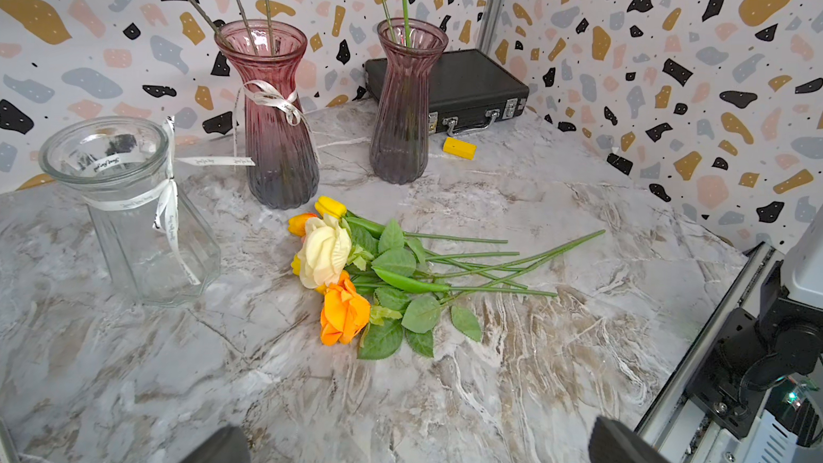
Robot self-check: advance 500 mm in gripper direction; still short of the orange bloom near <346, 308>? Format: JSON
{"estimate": false}
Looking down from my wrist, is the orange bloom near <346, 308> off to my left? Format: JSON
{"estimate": true}
